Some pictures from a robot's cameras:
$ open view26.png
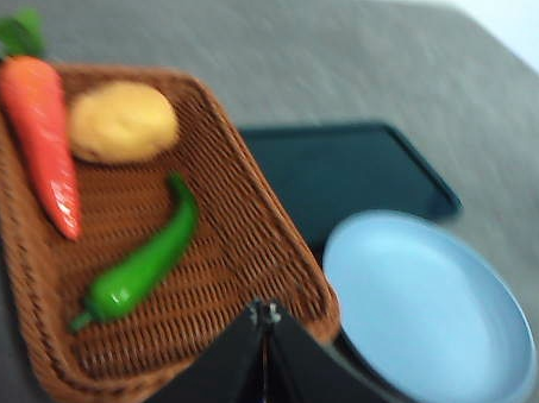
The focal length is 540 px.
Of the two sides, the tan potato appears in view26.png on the left.
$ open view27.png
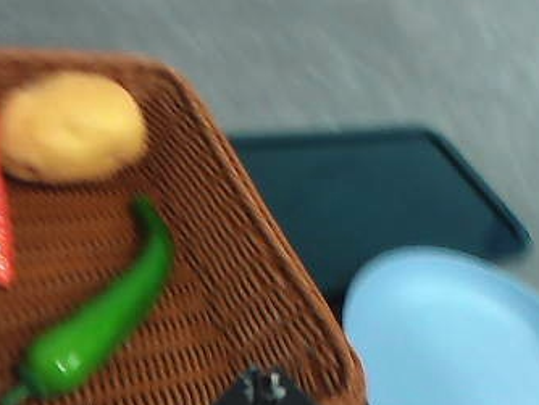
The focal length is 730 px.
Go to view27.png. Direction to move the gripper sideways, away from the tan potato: right.
